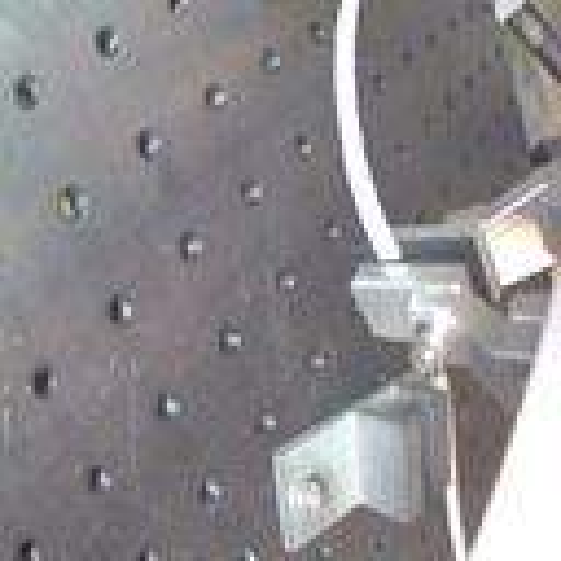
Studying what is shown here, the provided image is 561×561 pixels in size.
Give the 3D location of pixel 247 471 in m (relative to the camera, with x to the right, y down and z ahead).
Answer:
(-0.009, 0.045, 0.139)

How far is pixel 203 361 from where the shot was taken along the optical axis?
130 millimetres

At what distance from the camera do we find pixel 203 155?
5.12 inches

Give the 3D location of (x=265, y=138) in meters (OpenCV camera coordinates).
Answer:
(-0.004, -0.034, 0.143)

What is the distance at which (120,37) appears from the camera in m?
0.114

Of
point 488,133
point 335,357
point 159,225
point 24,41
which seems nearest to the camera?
point 24,41

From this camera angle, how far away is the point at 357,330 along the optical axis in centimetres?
16.8

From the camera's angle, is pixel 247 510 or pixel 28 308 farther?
pixel 247 510

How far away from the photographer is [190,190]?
127 mm

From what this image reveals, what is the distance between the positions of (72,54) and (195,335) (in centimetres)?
6.7

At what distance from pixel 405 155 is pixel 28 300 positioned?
0.489 ft

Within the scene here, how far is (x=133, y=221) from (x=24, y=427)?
0.049 meters

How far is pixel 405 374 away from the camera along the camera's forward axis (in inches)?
7.28

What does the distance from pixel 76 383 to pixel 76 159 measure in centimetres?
4.2

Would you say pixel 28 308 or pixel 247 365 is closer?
pixel 28 308

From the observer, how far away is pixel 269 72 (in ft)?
0.475

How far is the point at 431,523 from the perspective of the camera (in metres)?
0.202
